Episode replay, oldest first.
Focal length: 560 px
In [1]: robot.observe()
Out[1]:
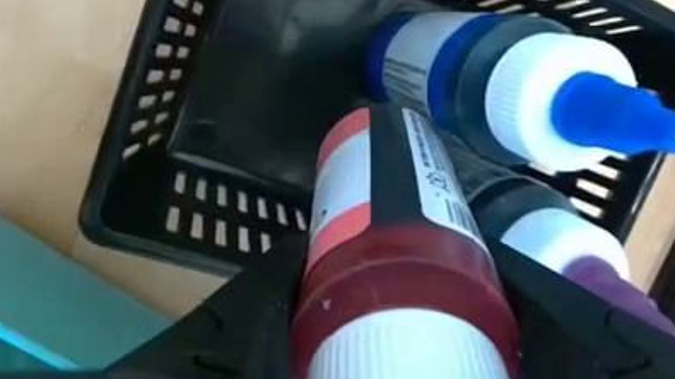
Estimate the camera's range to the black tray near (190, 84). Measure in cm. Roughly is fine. 18
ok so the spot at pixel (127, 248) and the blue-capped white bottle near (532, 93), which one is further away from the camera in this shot spot at pixel (127, 248)
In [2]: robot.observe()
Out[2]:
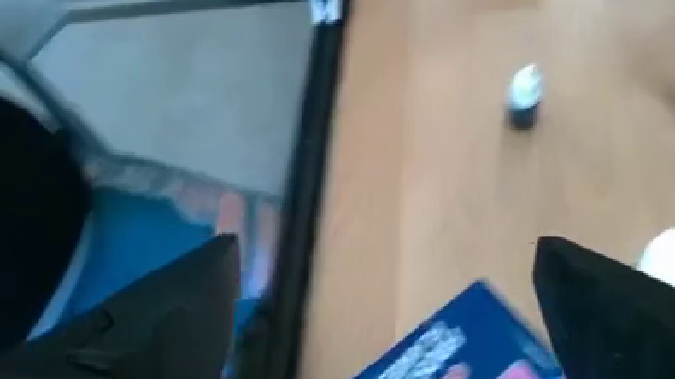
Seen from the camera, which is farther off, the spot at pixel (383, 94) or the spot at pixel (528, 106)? spot at pixel (383, 94)
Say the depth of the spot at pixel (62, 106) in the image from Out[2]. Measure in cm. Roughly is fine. 77
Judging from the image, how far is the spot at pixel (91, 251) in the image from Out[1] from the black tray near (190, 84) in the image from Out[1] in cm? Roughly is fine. 7
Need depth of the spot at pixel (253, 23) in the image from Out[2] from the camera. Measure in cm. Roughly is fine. 171
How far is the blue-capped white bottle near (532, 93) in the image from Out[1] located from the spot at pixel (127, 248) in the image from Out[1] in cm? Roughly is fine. 10
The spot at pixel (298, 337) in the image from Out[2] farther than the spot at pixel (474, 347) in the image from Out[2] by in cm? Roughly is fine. 15
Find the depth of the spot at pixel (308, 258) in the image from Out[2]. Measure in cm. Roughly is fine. 34
